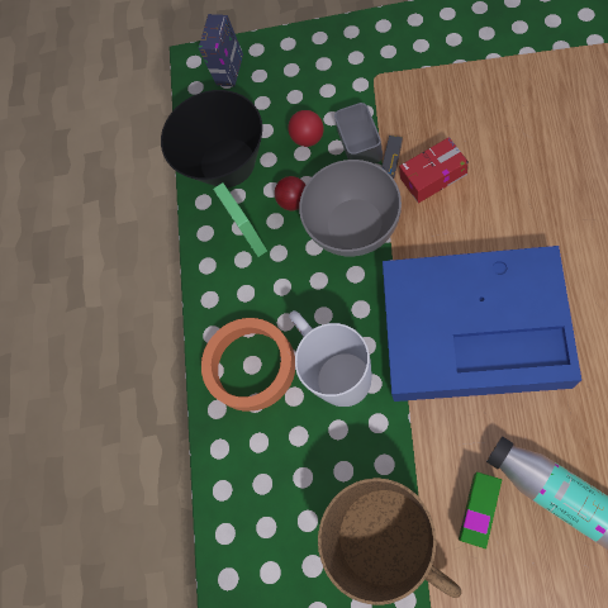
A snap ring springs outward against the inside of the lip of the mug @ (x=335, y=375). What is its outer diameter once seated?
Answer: Approximately 7 cm
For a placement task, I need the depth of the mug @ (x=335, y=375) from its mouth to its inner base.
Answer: Approximately 9 cm
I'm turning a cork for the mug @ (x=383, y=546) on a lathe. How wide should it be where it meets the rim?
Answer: Approximately 9 cm
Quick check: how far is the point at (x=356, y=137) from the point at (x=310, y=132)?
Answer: Approximately 6 cm
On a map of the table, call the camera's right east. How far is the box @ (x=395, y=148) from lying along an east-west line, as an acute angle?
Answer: Approximately 76°
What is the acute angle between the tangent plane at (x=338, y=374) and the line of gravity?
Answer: Approximately 90°
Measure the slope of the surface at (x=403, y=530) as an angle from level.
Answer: Approximately 0°
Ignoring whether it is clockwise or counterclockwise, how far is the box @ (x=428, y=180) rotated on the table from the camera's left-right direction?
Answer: Approximately 29°
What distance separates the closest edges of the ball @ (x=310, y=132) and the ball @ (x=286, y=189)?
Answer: Approximately 5 cm
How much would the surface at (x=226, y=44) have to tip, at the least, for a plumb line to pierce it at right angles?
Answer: Approximately 89°
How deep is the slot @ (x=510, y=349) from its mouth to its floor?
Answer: Approximately 1 cm
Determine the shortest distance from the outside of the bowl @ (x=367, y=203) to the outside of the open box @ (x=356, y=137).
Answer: Approximately 2 cm
